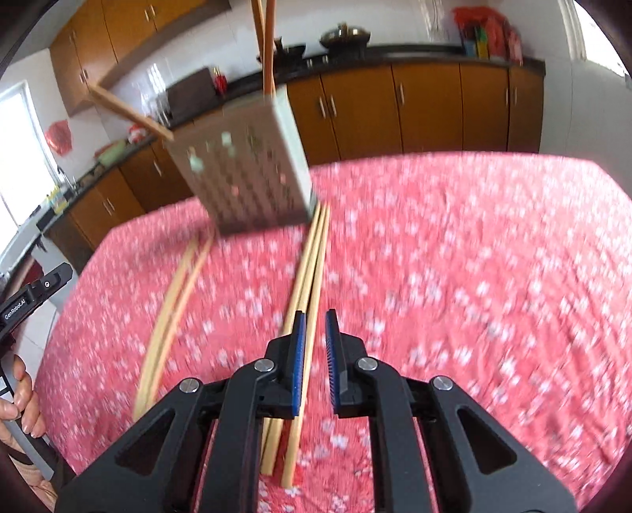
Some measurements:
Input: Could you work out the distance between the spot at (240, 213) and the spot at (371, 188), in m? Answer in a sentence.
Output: In the real scene, the spot at (240, 213) and the spot at (371, 188) are separated by 0.159 metres, point to point.
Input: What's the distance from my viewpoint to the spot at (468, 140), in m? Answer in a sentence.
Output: From the lens, the spot at (468, 140) is about 1.140 metres away.
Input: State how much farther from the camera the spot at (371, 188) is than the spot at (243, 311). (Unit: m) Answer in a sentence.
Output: Along the depth axis, the spot at (371, 188) lies beyond the spot at (243, 311) by 0.086 metres.
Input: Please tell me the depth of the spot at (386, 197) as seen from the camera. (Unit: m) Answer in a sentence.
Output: The distance from the camera to the spot at (386, 197) is 0.268 metres.
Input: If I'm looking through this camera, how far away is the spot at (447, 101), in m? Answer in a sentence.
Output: The spot at (447, 101) has a depth from the camera of 0.991 metres.
